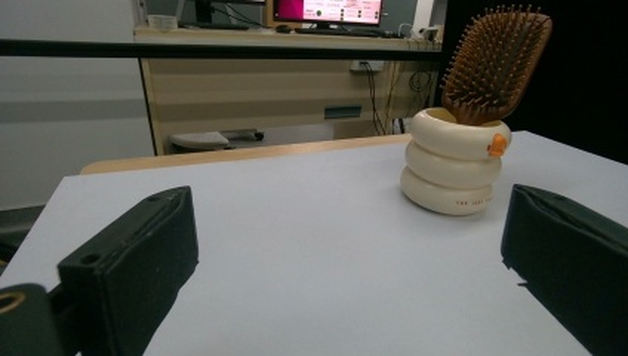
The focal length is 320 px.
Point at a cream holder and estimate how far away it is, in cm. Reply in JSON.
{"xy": [453, 152], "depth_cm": 31.8}
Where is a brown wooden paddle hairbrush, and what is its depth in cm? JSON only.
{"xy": [499, 48], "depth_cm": 33.8}
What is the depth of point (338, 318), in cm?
22.1
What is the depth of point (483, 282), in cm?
25.9
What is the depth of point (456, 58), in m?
0.362
